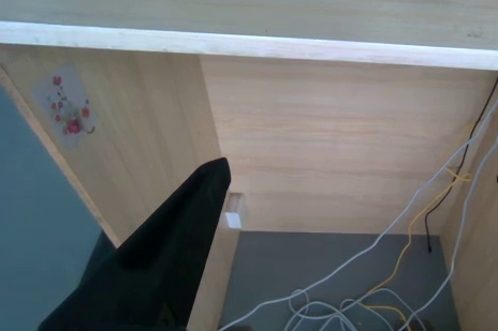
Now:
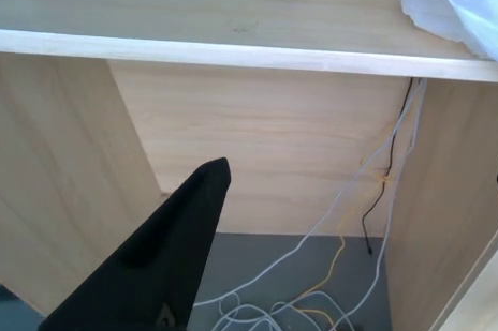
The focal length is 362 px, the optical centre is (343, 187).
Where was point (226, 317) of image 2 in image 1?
[298, 314]
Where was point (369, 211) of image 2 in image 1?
[433, 210]
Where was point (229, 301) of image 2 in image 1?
[298, 298]
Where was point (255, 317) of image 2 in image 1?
[327, 314]
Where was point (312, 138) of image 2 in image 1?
[389, 137]
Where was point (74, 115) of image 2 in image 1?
[182, 117]
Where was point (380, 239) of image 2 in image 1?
[438, 236]
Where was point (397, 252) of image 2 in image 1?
[468, 248]
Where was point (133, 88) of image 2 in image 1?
[222, 90]
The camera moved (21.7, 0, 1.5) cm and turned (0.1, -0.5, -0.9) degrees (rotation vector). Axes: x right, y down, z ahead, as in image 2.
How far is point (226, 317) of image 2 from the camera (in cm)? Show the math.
Same point in image 1: (298, 314)
Lens distortion: small
Corrected for the turn = (298, 314) rotated by (-0.1, 0.5, 0.9) degrees = (299, 314)
Shift in x = 299 - 226 = 73 px
Pixels from centre = 299 - 343 = -44 px
Depth = (focal length * move right - pixels from centre * move ahead) / shift = (362 * 21.7 - (-44) * 1.5) / 73 = (7855.4 - (-66)) / 73 = 7921.4 / 73 = 108.5 cm
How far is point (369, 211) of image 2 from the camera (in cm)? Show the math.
Same point in image 1: (433, 210)
Lens distortion: small
Corrected for the turn = (433, 210) rotated by (-0.1, 0.5, 0.9) degrees = (436, 212)
Shift in x = 436 - 369 = 67 px
Pixels from centre = 436 - 343 = 93 px
Depth = (focal length * move right - pixels from centre * move ahead) / shift = (362 * 21.7 - 93 * 1.5) / 67 = (7855.4 - 139.5) / 67 = 7715.9 / 67 = 115.2 cm
